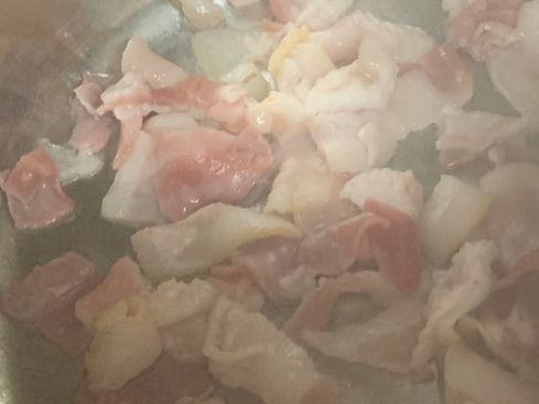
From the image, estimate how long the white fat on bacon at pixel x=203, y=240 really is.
Around 3.9 centimeters, longest side.
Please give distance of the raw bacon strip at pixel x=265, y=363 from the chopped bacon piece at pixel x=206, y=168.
Straight line: 5.8 centimeters.
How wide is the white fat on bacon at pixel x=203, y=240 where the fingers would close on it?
Approximately 1.4 centimeters.
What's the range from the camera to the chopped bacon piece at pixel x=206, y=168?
32.3 centimeters, roughly.
